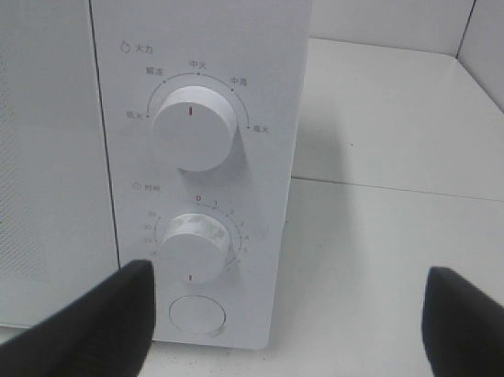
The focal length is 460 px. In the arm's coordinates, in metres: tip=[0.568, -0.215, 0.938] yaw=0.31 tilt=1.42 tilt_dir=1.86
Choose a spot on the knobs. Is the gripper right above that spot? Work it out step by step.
Knobs: at (191, 129)
Going straight down, the gripper lands: below the image
Offset right in the image: about -0.045 m
Offset up in the image: about 0.100 m
Image right, in the arm's axes = (cos(yaw), sin(yaw)) = (cos(0.31), sin(0.31)) = (0.952, 0.305)
Image up, in the arm's axes = (-sin(yaw), cos(yaw)) = (-0.305, 0.952)
Move = offset right * image right + offset up * image up = -0.045 * (0.952, 0.305) + 0.100 * (-0.305, 0.952) = (-0.073, 0.081) m
New position = tip + move = (0.568, -0.215) + (-0.073, 0.081) = (0.495, -0.134) m
Distance to move = sqrt((-0.073)^2 + 0.081^2) = 0.109 m
Lined up (within 0.02 m)? 0.109 >= 0.02, so no
